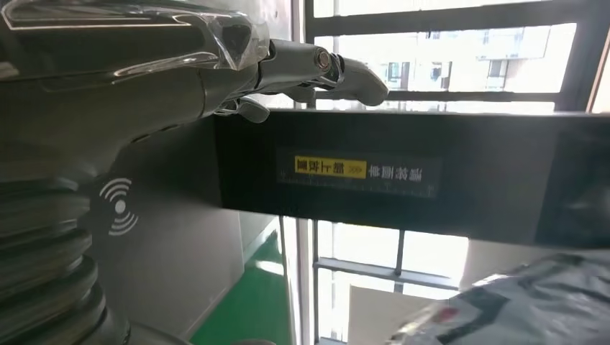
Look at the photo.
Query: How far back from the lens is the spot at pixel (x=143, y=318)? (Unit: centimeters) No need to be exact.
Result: 30 cm
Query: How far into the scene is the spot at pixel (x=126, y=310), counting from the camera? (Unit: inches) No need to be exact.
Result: 11 in
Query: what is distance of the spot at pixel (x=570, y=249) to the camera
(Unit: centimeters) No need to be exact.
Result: 29 cm
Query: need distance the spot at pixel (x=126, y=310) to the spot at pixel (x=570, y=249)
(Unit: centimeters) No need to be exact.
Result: 42 cm
